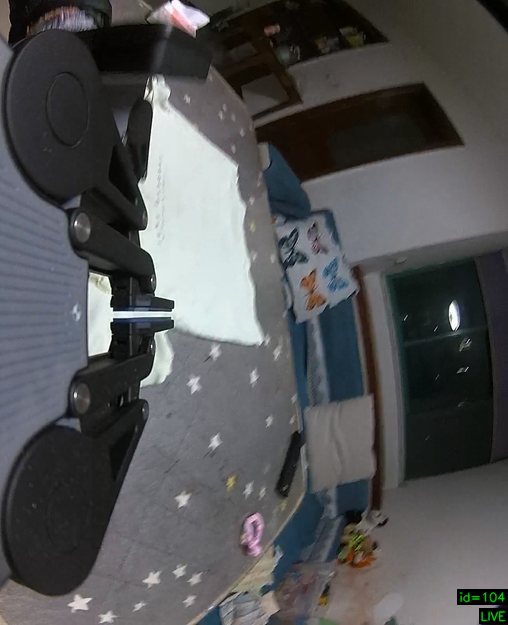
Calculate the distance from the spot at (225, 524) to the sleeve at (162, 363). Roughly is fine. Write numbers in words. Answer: two hundred sixty-four millimetres
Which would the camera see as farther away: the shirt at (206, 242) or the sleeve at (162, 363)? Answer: the shirt
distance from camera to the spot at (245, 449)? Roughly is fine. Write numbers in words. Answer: four hundred twenty-three millimetres
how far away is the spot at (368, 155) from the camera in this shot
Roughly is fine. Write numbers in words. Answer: two thousand fifty-seven millimetres
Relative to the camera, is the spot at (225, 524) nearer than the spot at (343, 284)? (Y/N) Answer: Y
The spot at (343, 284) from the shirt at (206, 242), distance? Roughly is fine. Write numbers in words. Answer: one thousand five hundred twenty-eight millimetres
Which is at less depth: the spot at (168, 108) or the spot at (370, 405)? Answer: the spot at (168, 108)
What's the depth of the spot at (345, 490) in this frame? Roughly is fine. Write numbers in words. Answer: one thousand six hundred thirty-eight millimetres
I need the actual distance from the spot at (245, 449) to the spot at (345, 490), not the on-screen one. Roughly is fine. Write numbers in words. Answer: one thousand seven hundred forty-five millimetres
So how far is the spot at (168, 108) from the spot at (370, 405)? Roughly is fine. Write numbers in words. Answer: one thousand eight hundred sixty-three millimetres
